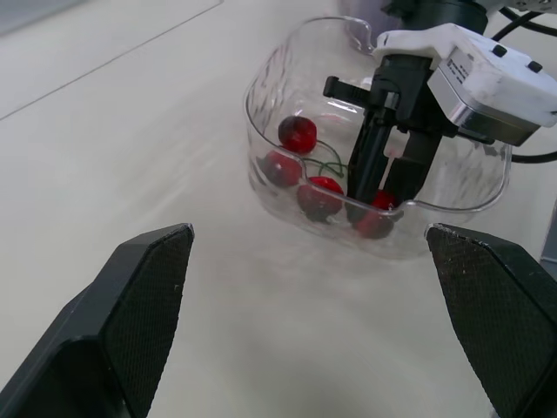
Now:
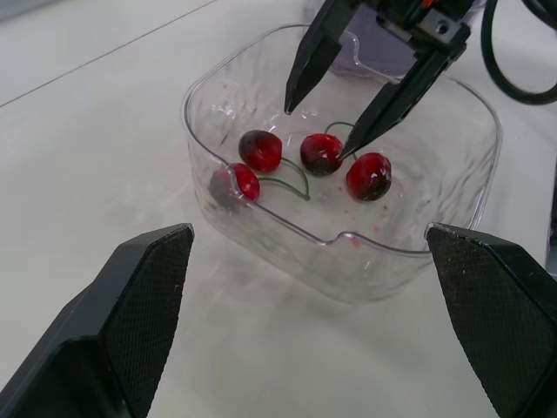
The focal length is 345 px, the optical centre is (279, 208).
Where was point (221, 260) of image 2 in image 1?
[268, 226]
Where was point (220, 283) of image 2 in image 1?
[268, 244]
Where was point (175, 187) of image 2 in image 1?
[227, 167]
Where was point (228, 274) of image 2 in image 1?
[274, 237]
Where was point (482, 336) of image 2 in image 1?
on the gripper
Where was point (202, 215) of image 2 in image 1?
[252, 190]
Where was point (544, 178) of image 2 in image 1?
out of view
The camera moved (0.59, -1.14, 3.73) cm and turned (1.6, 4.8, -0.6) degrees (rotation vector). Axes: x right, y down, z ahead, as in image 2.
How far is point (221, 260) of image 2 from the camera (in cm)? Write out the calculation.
In image 1: (268, 226)
Lens distortion: small
With the camera's turn undone = (268, 226) rotated by (-1.6, -4.8, 0.6) degrees = (239, 236)
Shift in y = 236 - 260 = -24 px
Pixels from centre = 236 - 208 = 28 px
Depth = (focal length × move down - pixels from centre × move ahead) / shift = (345 × (-1.14) - 28 × 3.73) / (-24) = (-393.3 - 104.44) / (-24) = -497.74 / (-24) = 20.7 cm
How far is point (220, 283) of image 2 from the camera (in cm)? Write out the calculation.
In image 1: (268, 244)
Lens distortion: small
With the camera's turn undone = (268, 244) rotated by (-1.6, -4.8, 0.6) degrees = (238, 254)
Shift in y = 254 - 283 = -29 px
Pixels from centre = 254 - 208 = 46 px
Depth = (focal length × move down - pixels from centre × move ahead) / shift = (345 × (-1.14) - 46 × 3.73) / (-29) = (-393.3 - 171.58) / (-29) = -564.88 / (-29) = 19.5 cm
